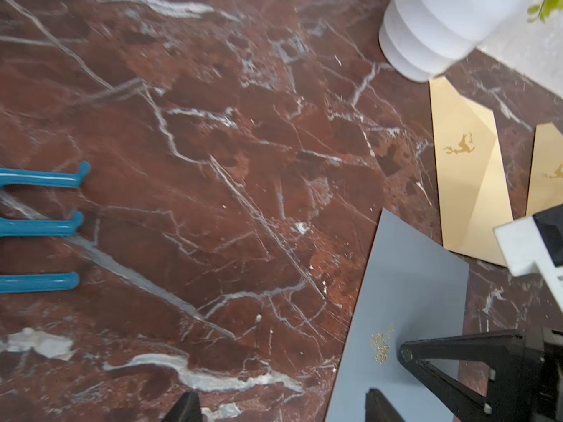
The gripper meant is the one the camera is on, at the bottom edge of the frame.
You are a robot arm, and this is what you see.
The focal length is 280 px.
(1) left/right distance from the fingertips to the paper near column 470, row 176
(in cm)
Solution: Right by 22.3 cm
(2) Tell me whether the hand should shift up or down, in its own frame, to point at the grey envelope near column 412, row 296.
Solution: Down
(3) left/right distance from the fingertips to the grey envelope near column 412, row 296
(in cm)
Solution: Right by 11.6 cm
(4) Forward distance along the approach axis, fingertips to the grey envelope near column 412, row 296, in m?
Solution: ~0.146 m
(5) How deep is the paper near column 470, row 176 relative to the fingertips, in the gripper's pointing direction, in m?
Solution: ~0.271 m
